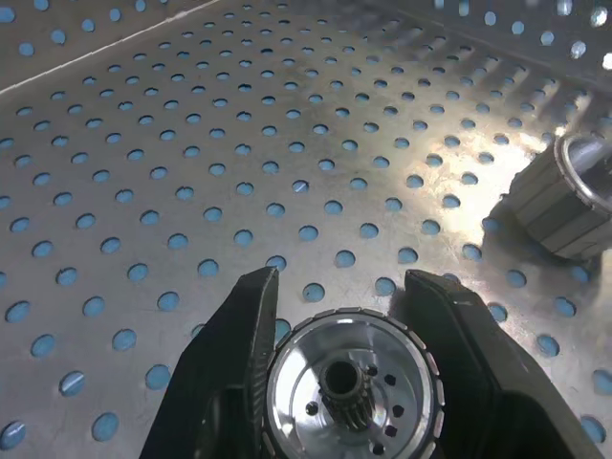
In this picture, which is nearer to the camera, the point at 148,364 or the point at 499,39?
the point at 148,364

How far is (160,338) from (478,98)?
0.586 ft

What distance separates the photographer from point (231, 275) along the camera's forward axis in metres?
0.125

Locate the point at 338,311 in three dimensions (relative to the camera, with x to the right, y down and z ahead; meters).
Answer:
(0.008, 0.018, 0.090)

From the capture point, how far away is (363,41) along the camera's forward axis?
0.213 metres

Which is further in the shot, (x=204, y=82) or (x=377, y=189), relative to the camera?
(x=204, y=82)

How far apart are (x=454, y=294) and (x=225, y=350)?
0.053 m

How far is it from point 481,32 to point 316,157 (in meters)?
0.137

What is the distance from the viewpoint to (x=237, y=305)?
3.42 inches

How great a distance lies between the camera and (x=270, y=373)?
0.084 meters

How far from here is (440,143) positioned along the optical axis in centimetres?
16.4

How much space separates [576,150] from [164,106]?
0.550 ft

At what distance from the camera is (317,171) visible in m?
0.153

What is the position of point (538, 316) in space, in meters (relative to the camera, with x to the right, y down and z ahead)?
(0.074, 0.026, 0.118)

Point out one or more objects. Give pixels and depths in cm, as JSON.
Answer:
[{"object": "neighbour", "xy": [564, 196], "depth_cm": 11.3}]

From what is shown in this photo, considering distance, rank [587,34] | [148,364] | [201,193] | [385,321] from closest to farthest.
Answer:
[385,321] < [148,364] < [201,193] < [587,34]

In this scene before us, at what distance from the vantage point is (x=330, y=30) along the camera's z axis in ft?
0.720

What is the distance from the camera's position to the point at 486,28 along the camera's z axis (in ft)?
0.680
